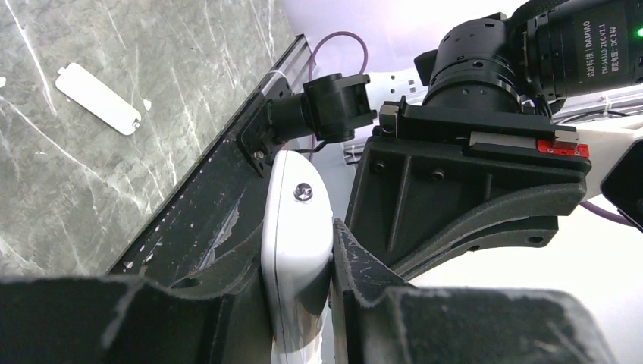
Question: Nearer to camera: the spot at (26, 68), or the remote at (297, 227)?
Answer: remote at (297, 227)

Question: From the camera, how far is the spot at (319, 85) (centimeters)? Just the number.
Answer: 42.2

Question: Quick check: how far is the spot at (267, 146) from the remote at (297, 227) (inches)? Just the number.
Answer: 15.3

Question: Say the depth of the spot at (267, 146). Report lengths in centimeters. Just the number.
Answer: 46.5

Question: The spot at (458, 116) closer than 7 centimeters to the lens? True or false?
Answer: false

